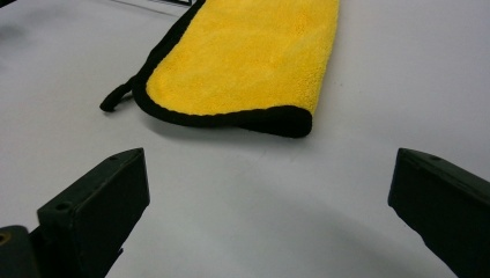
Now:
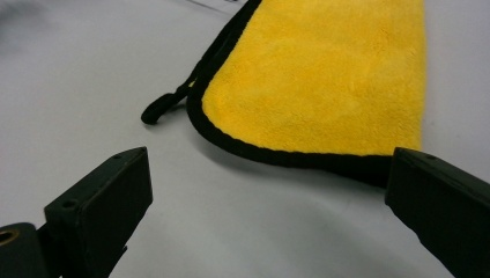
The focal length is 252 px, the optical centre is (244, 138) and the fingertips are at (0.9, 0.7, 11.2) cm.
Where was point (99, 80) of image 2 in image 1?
[68, 82]
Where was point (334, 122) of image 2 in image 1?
[249, 87]
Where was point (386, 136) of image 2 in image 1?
[287, 92]
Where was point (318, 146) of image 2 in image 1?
[234, 107]
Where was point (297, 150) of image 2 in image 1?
[219, 112]
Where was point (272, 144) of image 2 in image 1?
[200, 111]
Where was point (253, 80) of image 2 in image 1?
[192, 65]
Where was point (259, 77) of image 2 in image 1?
[197, 62]
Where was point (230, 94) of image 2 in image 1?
[170, 77]
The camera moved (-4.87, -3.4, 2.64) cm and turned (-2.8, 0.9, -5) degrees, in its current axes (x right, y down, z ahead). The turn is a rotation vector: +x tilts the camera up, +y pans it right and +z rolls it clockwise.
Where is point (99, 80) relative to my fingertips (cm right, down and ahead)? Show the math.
Match in image 1: (68, 82)
Lens distortion: small
With the camera's turn undone = (68, 82) rotated by (2.8, -0.9, 5) degrees = (66, 52)
Shift in x = 66 - 99 = -33 px
Pixels from centre = 66 - 244 = -178 px
Depth = (focal length * move right - pixels from centre * move ahead) / shift = (252 * (-4.87) - (-178) * 2.64) / (-33) = (-1227.24 - (-469.92)) / (-33) = -757.32 / (-33) = 22.9 cm
Right of the camera = (x - centre x) * depth / focal length = (99 - 244) * 22.9 / 252 = -13.2 cm
Down from the camera = (y - centre y) * depth / focal length = (80 - 138) * 22.9 / 252 = -5.3 cm
Offset = (right, down, depth) - fingertips = (-13.2, -5.3, 22.9) - (0.9, 0.7, 11.2) = (-14.1, -6.0, 11.7) cm
If I closed now, would that point be between the fingertips? no
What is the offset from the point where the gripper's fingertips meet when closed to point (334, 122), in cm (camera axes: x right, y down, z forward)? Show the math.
Match in image 1: (249, 87)
Lens distortion: small
With the camera's turn undone = (249, 87) rotated by (2.8, -0.9, 5) degrees = (250, 75)
Shift in x = 250 - 334 = -84 px
Pixels from centre = 250 - 244 = 6 px
Depth = (focal length * move right - pixels from centre * move ahead) / shift = (252 * (-4.87) - 6 * 2.64) / (-84) = (-1227.24 - 15.84) / (-84) = -1243.08 / (-84) = 14.8 cm
Right of the camera = (x - centre x) * depth / focal length = (334 - 244) * 14.8 / 252 = 5.3 cm
Down from the camera = (y - centre y) * depth / focal length = (122 - 138) * 14.8 / 252 = -0.9 cm
Offset = (right, down, depth) - fingertips = (5.3, -0.9, 14.8) - (0.9, 0.7, 11.2) = (4.4, -1.6, 3.6) cm
If I closed now, would that point be between the fingertips? no
